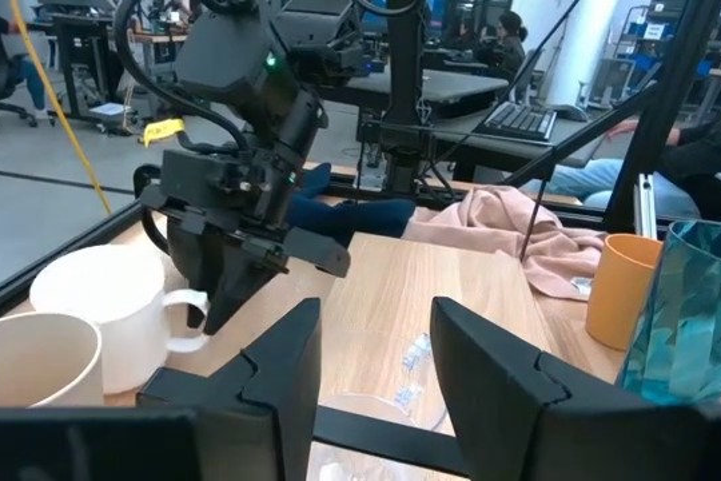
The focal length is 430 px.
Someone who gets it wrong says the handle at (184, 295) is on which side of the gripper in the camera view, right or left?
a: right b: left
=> a: right
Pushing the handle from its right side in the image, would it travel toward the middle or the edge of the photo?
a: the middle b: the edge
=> b: the edge
